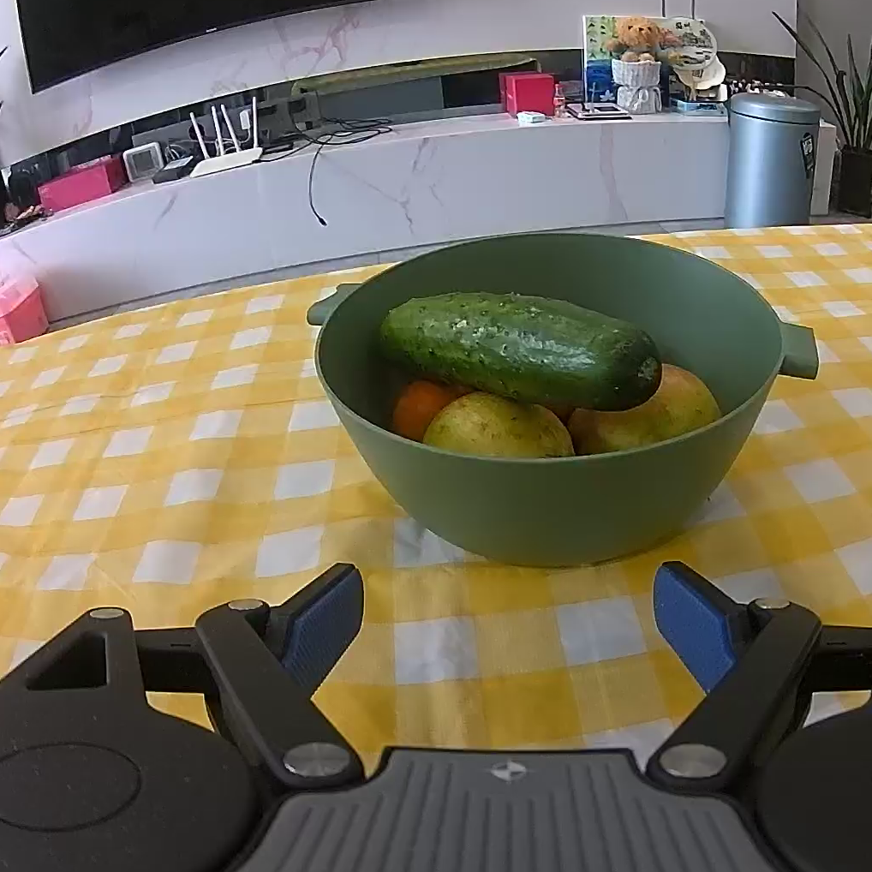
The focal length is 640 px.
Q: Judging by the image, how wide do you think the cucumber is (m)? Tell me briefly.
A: Around 0.036m across.
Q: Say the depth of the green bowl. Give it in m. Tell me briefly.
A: Its depth is about 0.202m.
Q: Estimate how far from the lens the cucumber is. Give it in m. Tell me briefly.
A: Estimated at 0.214m.
